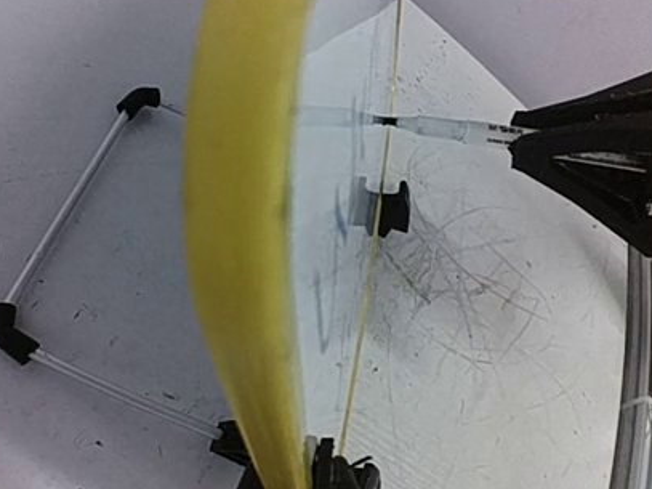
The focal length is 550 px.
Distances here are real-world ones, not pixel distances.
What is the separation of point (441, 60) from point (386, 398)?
0.35 metres

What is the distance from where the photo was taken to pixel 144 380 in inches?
8.19

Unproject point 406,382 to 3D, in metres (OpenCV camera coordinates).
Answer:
(0.042, 0.073, 0.280)

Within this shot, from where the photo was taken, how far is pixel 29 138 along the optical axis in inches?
9.02

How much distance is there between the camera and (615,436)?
358mm

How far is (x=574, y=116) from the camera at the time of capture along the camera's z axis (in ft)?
0.68

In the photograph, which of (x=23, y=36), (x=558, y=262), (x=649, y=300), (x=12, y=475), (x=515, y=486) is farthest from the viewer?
(x=649, y=300)

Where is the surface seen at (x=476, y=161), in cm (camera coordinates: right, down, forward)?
(12.4, -6.7, 43.2)

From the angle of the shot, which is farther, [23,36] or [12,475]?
[23,36]

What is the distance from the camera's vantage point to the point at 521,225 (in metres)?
0.42

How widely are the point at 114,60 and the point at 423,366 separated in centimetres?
24.4

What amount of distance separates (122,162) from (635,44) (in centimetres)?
52.0

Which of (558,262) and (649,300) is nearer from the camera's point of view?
(558,262)

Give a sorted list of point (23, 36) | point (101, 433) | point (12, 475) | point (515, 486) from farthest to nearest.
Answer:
1. point (515, 486)
2. point (23, 36)
3. point (101, 433)
4. point (12, 475)

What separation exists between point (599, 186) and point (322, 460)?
180 mm

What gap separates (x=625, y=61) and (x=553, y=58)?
3.23 inches

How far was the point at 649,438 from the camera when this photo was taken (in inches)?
14.10

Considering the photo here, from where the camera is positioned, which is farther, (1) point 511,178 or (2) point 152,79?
(1) point 511,178

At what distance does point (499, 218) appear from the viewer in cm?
40.7

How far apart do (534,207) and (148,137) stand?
327mm

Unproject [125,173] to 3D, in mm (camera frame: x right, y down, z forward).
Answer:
(-97, -33, 250)

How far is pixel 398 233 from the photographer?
0.34m

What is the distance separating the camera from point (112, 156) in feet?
0.82
